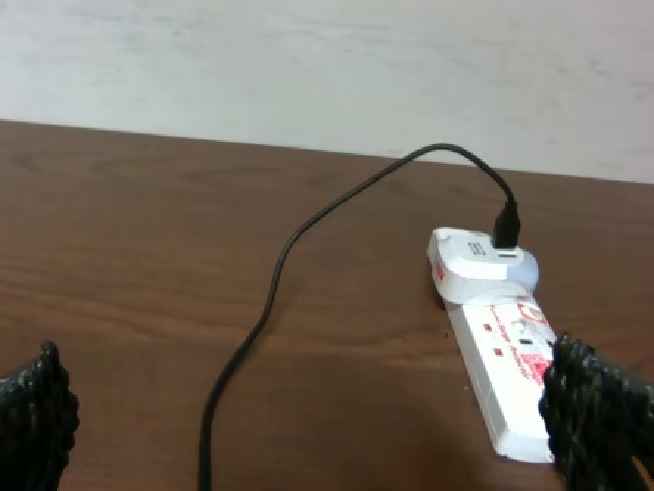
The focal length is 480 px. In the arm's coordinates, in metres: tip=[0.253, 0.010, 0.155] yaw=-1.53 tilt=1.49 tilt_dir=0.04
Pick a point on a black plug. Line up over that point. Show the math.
Black plug: at (505, 232)
Where the gripper would land: below the image
Error right in the image ≈ 0.152 m
Error up in the image ≈ 0.231 m
Image right, in the arm's axes = (cos(yaw), sin(yaw)) = (cos(-1.53), sin(-1.53)) = (0.041, -0.999)
Image up, in the arm's axes = (-sin(yaw), cos(yaw)) = (0.999, 0.041)
Move = error right * image right + error up * image up = 0.152 * (0.041, -0.999) + 0.231 * (0.999, 0.041) = (0.237, -0.142) m
Goal = tip + move = (0.253, 0.010) + (0.237, -0.142) = (0.490, -0.132) m
Distance to move = sqrt(0.237^2 + (-0.142)^2) = 0.276 m
Lined up before the move (within 0.02 m)? 0.276 >= 0.02, so no
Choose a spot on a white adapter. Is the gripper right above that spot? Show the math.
White adapter: at (483, 276)
Where the gripper would land: below the image
Error right in the image ≈ 0.133 m
Error up in the image ≈ 0.207 m
Image right, in the arm's axes = (cos(yaw), sin(yaw)) = (cos(-1.53), sin(-1.53)) = (0.041, -0.999)
Image up, in the arm's axes = (-sin(yaw), cos(yaw)) = (0.999, 0.041)
Move = error right * image right + error up * image up = 0.133 * (0.041, -0.999) + 0.207 * (0.999, 0.041) = (0.212, -0.124) m
Goal = tip + move = (0.253, 0.010) + (0.212, -0.124) = (0.465, -0.114) m
Distance to move = sqrt(0.212^2 + (-0.124)^2) = 0.246 m
Lined up (within 0.02 m)? 0.246 >= 0.02, so no
